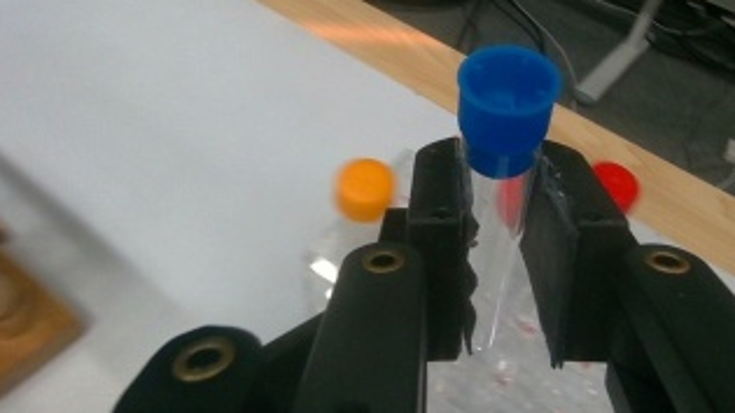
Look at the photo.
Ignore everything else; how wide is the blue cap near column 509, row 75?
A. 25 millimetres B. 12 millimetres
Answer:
B
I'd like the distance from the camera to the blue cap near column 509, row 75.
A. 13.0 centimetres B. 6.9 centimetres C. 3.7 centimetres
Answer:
B
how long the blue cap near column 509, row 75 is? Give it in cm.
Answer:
1.9 centimetres.
